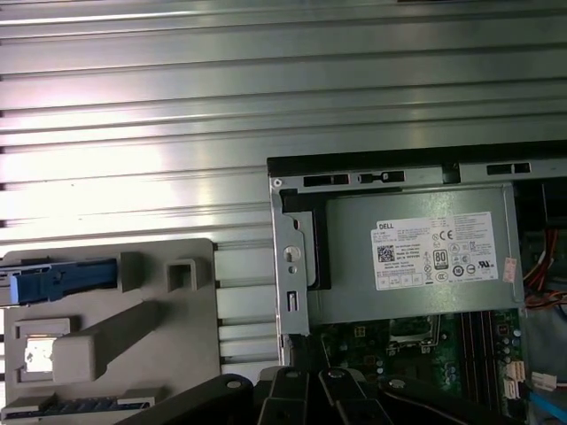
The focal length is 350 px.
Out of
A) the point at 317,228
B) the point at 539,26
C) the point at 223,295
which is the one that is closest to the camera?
the point at 317,228

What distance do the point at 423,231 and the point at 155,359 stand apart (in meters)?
0.29

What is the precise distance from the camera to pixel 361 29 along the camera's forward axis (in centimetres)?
38.8

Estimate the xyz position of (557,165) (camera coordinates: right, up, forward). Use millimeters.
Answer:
(168, 32, 212)

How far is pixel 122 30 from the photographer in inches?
15.06

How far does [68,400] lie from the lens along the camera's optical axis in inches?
13.79

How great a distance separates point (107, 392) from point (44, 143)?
27.1 centimetres

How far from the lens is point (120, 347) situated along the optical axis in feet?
0.89

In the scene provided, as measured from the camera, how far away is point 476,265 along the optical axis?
8.53 inches

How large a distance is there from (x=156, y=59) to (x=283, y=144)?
0.17 metres

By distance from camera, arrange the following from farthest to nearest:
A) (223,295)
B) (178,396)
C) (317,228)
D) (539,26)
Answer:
(539,26), (223,295), (317,228), (178,396)

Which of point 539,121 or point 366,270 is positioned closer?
point 366,270

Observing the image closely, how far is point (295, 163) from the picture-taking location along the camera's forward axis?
207mm

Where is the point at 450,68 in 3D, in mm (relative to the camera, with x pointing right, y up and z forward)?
(187, 166, 388)

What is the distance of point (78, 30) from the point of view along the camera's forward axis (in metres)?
0.38

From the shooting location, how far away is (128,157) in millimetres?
375

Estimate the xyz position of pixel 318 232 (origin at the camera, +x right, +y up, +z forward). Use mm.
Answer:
(20, -9, 204)

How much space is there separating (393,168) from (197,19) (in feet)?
1.00

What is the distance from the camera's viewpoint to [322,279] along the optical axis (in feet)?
0.66

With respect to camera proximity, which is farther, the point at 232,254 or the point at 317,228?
the point at 232,254

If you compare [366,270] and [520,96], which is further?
[520,96]

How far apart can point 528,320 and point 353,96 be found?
0.30m

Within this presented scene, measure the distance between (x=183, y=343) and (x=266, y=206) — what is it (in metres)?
0.17
